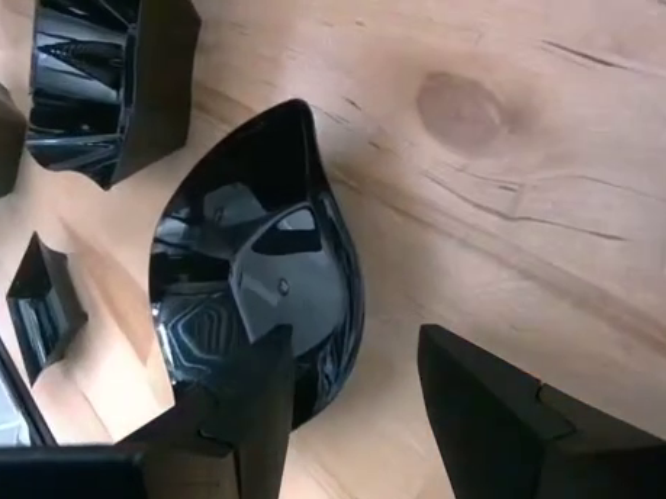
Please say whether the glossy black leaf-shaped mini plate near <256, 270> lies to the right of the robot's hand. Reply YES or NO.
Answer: NO
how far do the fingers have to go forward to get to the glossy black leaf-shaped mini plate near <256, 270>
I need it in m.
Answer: It's 0.019 m.
